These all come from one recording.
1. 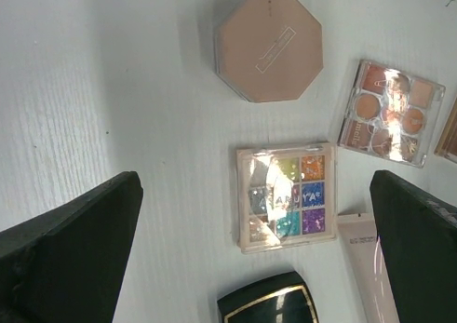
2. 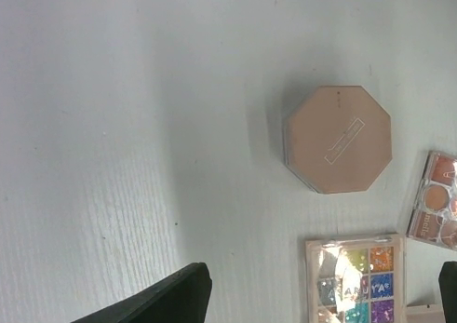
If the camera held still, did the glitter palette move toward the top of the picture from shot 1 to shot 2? no
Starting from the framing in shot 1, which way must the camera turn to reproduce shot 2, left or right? left
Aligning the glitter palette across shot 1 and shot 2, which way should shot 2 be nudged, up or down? up
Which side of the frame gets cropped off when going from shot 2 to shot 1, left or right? left
